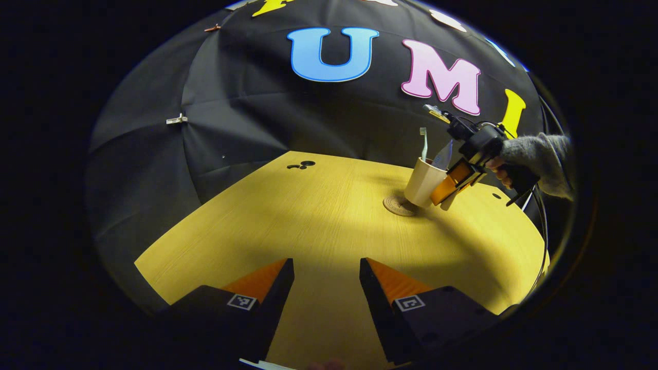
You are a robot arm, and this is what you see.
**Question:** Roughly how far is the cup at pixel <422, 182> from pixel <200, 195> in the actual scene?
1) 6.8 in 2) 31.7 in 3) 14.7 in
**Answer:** 2) 31.7 in

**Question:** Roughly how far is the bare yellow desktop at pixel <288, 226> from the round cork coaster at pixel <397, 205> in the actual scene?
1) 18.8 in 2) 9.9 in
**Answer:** 2) 9.9 in

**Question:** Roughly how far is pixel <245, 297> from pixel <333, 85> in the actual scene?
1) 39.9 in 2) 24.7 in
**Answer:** 2) 24.7 in

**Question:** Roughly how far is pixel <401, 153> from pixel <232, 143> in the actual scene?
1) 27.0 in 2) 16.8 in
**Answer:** 1) 27.0 in

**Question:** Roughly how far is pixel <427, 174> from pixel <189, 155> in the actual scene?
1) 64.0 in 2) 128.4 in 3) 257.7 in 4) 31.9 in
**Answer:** 4) 31.9 in

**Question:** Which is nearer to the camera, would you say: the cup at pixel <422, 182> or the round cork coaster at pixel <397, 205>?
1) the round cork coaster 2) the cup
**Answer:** 2) the cup

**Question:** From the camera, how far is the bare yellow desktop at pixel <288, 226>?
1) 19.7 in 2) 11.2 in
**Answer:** 2) 11.2 in

